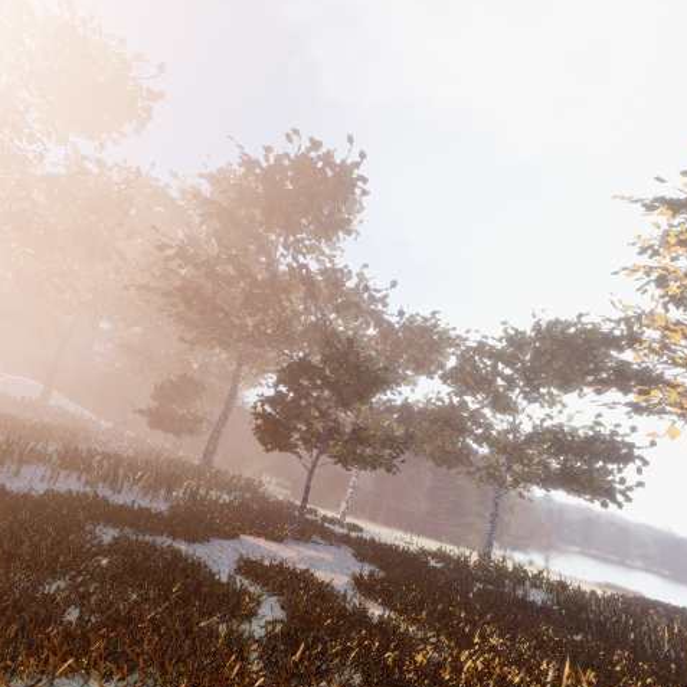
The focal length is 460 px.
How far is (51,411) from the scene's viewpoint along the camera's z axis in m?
53.0

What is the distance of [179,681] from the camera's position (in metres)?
5.83

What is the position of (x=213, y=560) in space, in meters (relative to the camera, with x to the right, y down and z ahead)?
(-3.57, 5.91, 12.39)

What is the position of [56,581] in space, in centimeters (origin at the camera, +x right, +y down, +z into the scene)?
(-514, 424, 793)

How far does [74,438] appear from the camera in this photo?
3327cm

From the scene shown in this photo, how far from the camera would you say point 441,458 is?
3961 centimetres

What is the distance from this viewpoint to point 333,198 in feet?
119

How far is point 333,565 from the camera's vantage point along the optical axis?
16.3 meters

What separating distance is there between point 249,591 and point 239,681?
4640mm

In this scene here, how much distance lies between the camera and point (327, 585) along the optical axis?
1235 cm

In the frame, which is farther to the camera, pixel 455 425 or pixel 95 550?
pixel 455 425

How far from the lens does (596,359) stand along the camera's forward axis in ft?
110

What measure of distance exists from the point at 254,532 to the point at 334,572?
4.01 m

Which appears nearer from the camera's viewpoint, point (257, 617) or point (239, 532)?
point (257, 617)

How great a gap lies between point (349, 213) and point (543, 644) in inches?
1264

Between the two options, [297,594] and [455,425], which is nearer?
[297,594]

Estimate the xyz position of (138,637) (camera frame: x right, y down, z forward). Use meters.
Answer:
(-2.90, 4.13, 6.35)

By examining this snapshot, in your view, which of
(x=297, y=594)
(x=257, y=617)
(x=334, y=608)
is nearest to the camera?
(x=257, y=617)

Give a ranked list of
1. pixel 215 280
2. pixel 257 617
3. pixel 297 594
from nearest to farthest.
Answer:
pixel 257 617
pixel 297 594
pixel 215 280

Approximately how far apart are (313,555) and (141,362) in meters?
44.4

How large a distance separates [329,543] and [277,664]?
47.3ft

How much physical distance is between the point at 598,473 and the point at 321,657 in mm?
32986

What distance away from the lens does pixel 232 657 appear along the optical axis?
6.28 metres
